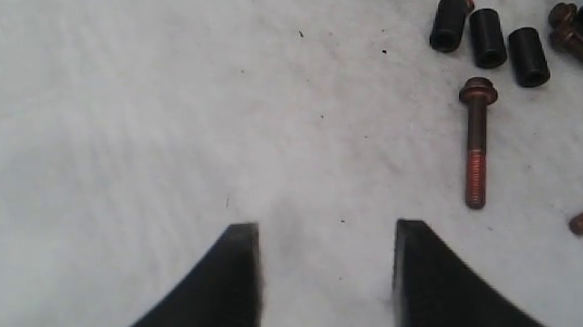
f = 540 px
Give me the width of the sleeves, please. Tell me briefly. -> The sleeves: about 1.8 cm.
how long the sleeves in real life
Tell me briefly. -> It measures roughly 3.7 cm.
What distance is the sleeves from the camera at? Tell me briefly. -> 31.5 cm from the camera.
